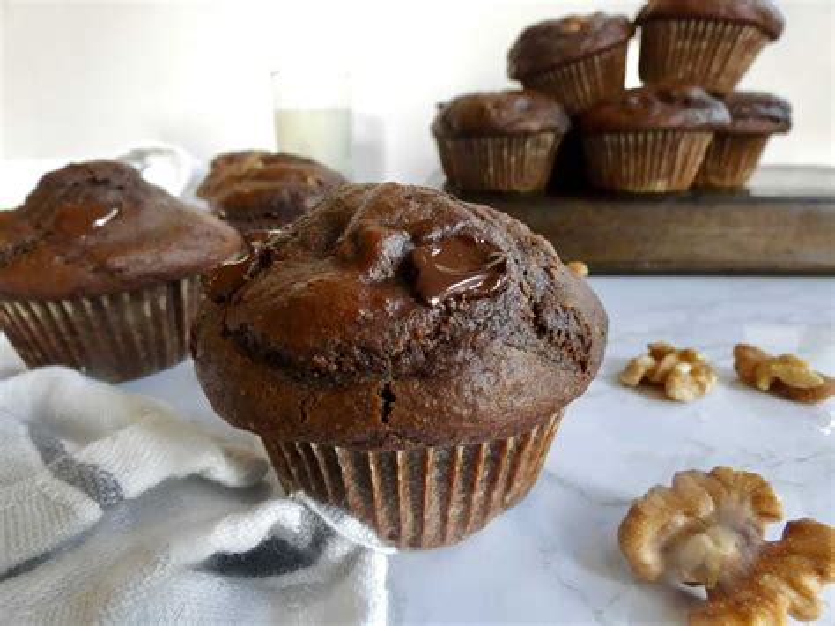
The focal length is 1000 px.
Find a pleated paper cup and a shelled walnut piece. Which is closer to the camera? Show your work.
Pleated paper cup: pixel (420, 482), depth: about 21.5 cm
Shelled walnut piece: pixel (672, 372), depth: about 28.2 cm
Depths: 21.5 < 28.2
Closer to the camera: pleated paper cup
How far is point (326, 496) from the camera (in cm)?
22.0
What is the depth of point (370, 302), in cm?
19.9
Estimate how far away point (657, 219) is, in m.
0.381
